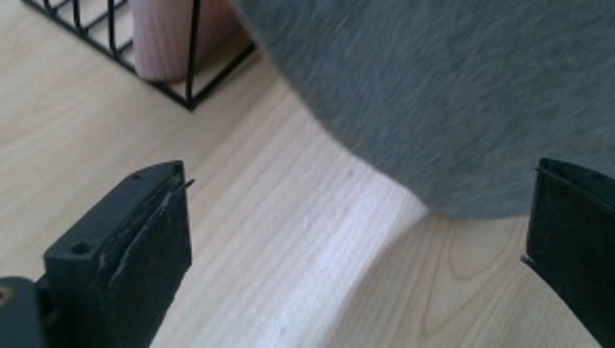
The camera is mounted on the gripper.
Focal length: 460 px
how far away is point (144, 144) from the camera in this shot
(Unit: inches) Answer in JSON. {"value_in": 9.5}
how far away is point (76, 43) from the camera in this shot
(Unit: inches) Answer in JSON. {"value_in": 10.9}
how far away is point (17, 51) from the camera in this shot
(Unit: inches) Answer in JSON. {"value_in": 10.9}
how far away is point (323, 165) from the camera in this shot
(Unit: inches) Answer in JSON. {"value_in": 9.0}
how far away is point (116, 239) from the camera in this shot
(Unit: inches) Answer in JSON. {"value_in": 2.8}
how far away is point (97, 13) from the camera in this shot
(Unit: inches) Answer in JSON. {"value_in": 11.4}
